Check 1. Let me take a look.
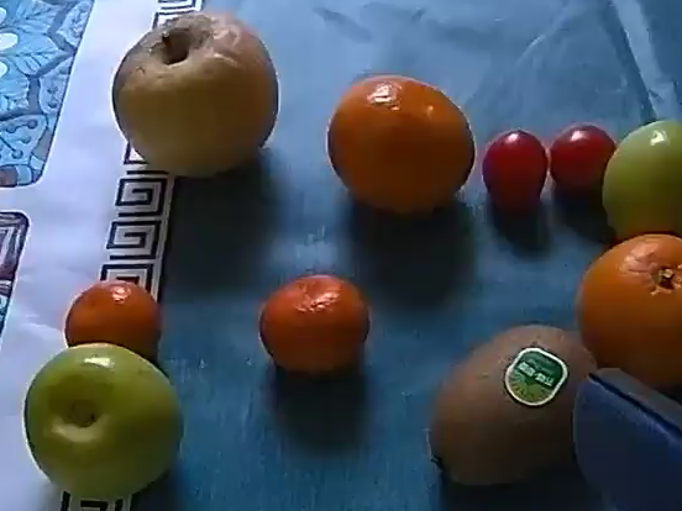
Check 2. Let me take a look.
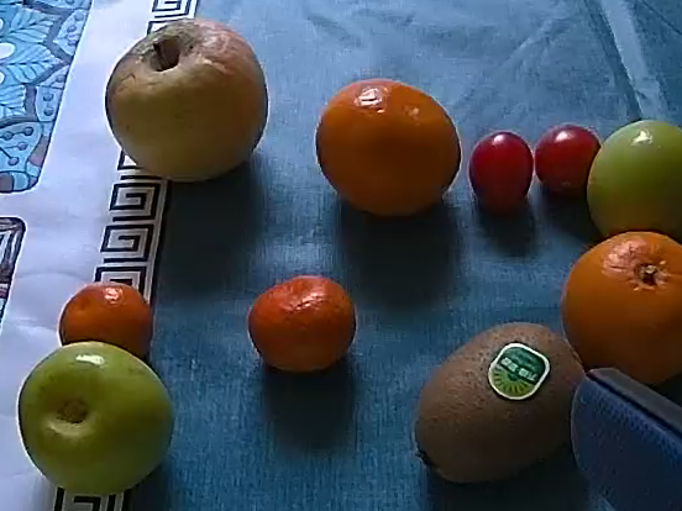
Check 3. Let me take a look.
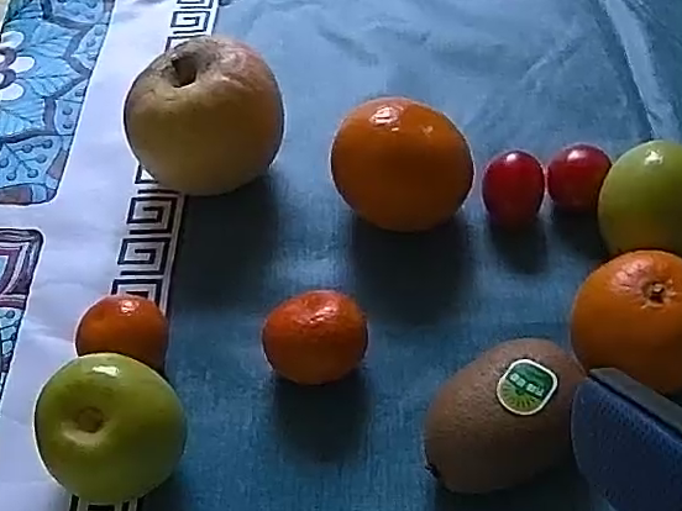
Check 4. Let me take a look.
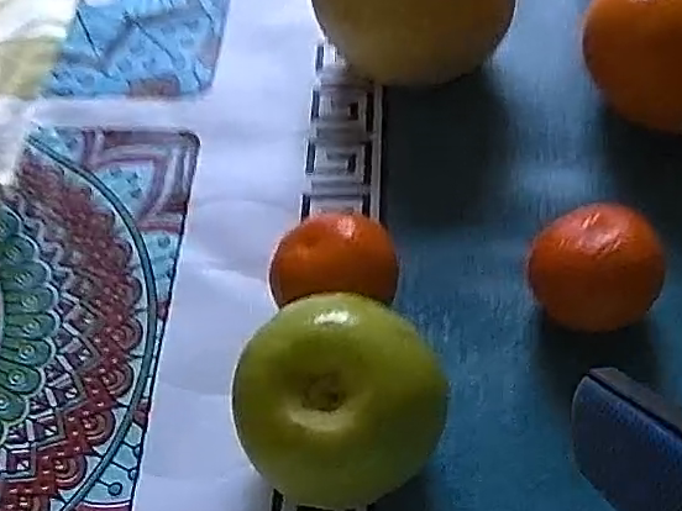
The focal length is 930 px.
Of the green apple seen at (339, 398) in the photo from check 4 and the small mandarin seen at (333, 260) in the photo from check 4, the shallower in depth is the green apple.
